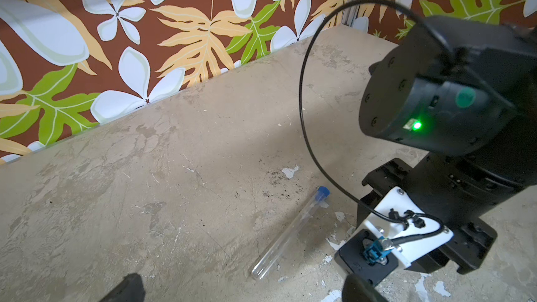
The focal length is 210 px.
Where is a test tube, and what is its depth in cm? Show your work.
Pixel: (274, 251)
Edge pixels: (253, 277), (325, 187)
Apparent size = sqrt((325 - 253)**2 + (277 - 187)**2) = 115 px
Real size ~ 15.7 cm
Distance = focal length * real size / apparent size = 210 * 15.7 / 115 = 28.7 cm
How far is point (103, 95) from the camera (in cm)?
44.8
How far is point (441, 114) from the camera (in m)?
0.121
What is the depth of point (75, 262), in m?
0.277
